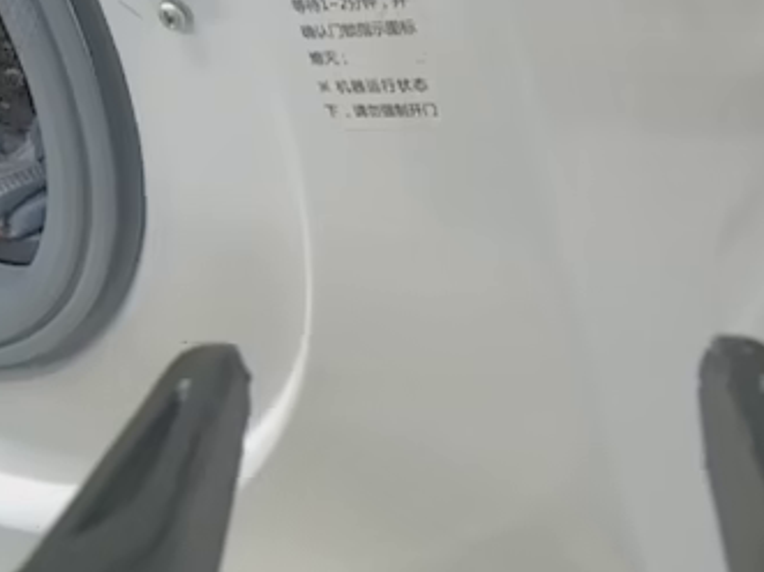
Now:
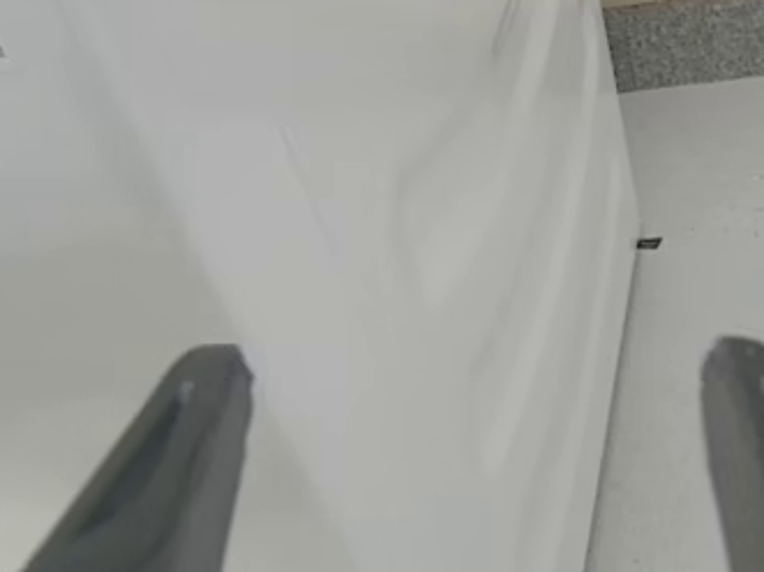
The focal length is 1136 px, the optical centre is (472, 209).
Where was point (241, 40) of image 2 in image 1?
[624, 103]
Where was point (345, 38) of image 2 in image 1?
[695, 97]
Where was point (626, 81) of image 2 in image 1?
out of view
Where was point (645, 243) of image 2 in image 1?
out of view
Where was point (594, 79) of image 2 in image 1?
out of view
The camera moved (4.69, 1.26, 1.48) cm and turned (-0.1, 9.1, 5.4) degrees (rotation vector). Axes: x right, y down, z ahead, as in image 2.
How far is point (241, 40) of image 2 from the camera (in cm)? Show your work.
Same point in image 1: (624, 103)
Lens distortion: small
Corrected for the turn = (624, 103) rotated by (0.1, -9.1, -5.4) degrees = (432, 97)
Shift in x = 432 - 241 = 191 px
Pixels from centre = 432 - 472 = -40 px
Depth = (focal length × move right - pixels from centre × move ahead) / shift = (1136 × 4.69 - (-40) × 1.48) / 191 = (5327.84 - (-59.2)) / 191 = 5387.04 / 191 = 28.2 cm
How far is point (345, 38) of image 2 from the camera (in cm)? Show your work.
Same point in image 1: (695, 97)
Lens distortion: small
Corrected for the turn = (695, 97) rotated by (0.1, -9.1, -5.4) degrees = (501, 85)
Shift in x = 501 - 345 = 156 px
Pixels from centre = 501 - 472 = 29 px
Depth = (focal length × move right - pixels from centre × move ahead) / shift = (1136 × 4.69 - 29 × 1.48) / 156 = (5327.84 - 42.92) / 156 = 5284.92 / 156 = 33.9 cm
